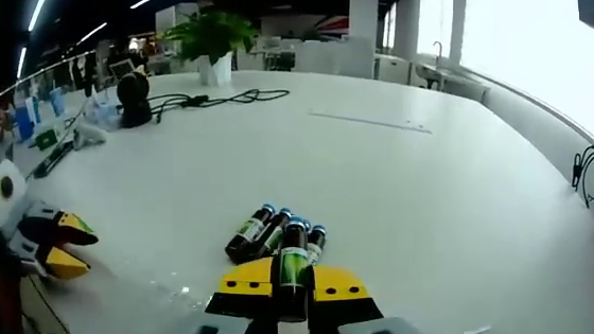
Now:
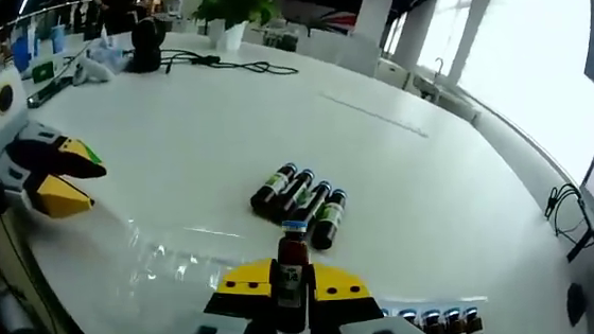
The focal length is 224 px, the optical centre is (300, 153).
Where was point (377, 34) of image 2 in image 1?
[371, 31]
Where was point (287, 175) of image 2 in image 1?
[262, 219]
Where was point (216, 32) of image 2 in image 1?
[204, 68]
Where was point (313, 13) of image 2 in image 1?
[305, 24]
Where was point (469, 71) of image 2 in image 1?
[468, 48]
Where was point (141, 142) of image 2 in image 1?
[133, 201]
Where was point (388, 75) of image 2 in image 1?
[391, 71]
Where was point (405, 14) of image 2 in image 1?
[395, 5]
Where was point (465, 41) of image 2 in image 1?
[457, 19]
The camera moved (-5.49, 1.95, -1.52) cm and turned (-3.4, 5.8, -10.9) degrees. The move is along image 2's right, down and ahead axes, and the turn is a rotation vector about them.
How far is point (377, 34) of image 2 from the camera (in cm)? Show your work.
Same point in image 1: (371, 31)
Lens distortion: too large to triangulate
Depth ≈ 429.6 cm
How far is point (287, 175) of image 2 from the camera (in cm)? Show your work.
Same point in image 1: (262, 219)
Lens distortion: small
With the camera's turn undone = (262, 219) rotated by (3.4, -5.8, 10.9) degrees = (228, 196)
Disparity in x = 228 - 287 = -59 px
Pixels from centre = 228 - 300 = -72 px
Depth = (focal length * move right - pixels from centre * move ahead) / disparity = (224 * (-5.49) - (-72) * (-1.52)) / (-59) = (-1229.76 - 109.44) / (-59) = -1339.2 / (-59) = 22.7 cm
